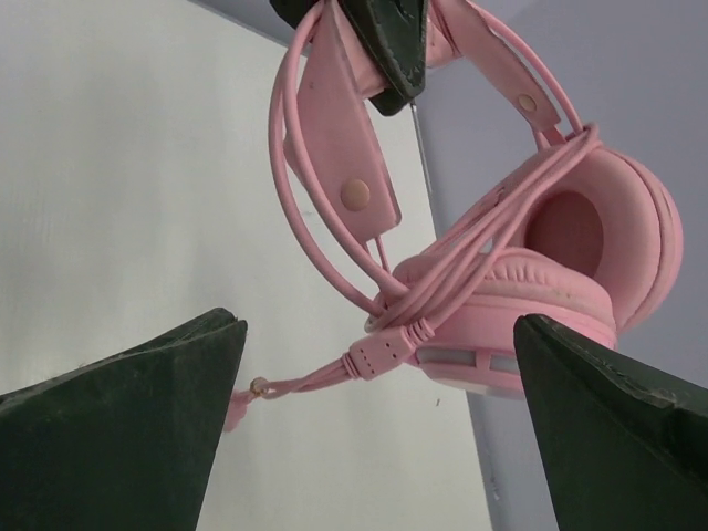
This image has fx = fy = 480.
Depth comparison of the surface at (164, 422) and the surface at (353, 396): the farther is the surface at (353, 396).
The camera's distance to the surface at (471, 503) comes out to 66.0 centimeters.
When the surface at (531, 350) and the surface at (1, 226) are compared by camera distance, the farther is the surface at (1, 226).
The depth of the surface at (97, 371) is 9.7 centimeters.
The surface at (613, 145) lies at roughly 61.6 centimeters from the camera.
